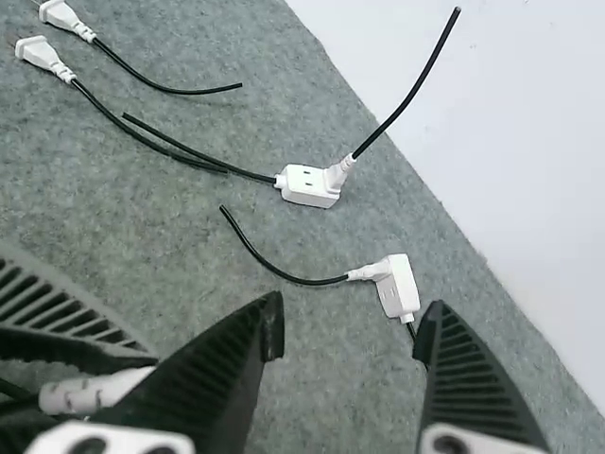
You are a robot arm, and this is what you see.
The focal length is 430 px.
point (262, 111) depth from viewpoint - 40 centimeters
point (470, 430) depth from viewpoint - 8 centimeters
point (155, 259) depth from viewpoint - 29 centimeters
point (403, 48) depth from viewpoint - 43 centimeters
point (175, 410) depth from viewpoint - 8 centimeters
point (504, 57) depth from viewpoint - 38 centimeters
